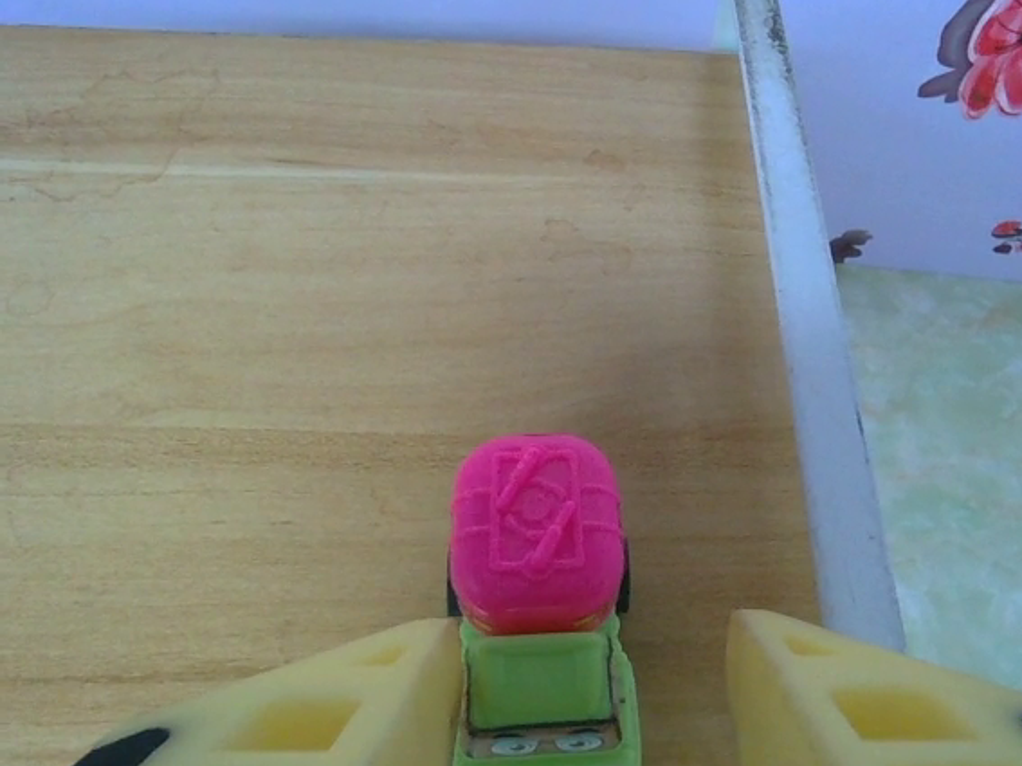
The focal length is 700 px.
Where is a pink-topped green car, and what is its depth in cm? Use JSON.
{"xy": [539, 624], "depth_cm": 8.9}
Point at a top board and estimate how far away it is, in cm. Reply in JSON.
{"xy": [273, 300], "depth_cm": 15.6}
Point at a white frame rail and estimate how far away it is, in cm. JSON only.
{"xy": [803, 300], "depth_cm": 13.1}
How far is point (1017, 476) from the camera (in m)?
0.504
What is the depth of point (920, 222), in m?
0.544
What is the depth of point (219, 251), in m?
0.162
